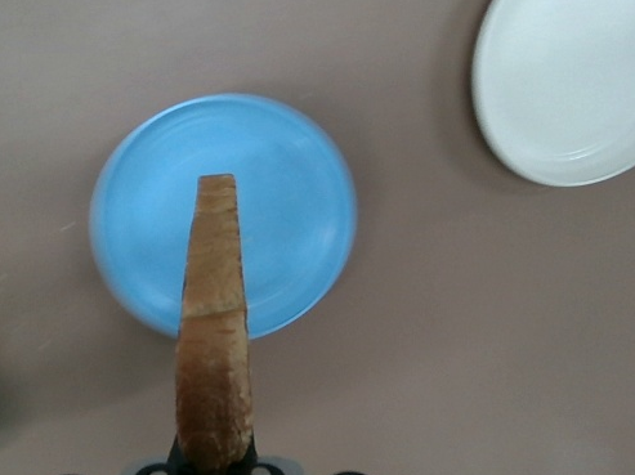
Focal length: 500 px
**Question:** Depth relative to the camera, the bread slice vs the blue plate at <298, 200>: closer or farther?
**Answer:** Closer

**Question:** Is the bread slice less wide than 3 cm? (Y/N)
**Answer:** Y

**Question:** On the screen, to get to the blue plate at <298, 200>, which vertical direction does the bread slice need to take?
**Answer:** Up

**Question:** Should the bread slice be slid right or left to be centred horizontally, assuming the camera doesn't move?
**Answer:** Right

